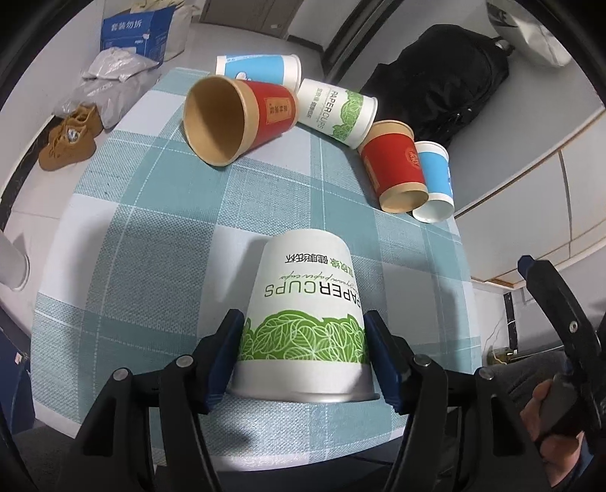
Point to the table, then give the depth in m. Answer: (159, 235), 0.123 meters
